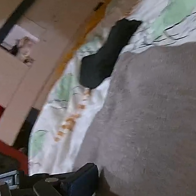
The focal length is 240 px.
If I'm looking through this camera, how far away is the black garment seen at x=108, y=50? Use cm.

Looks like 71 cm.

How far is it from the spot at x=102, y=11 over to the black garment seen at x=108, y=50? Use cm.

Around 71 cm.

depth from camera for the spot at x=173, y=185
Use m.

0.11 m from the camera.

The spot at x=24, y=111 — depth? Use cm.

About 118 cm from the camera.

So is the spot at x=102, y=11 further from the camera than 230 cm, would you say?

No.

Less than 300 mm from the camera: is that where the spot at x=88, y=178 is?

Yes.

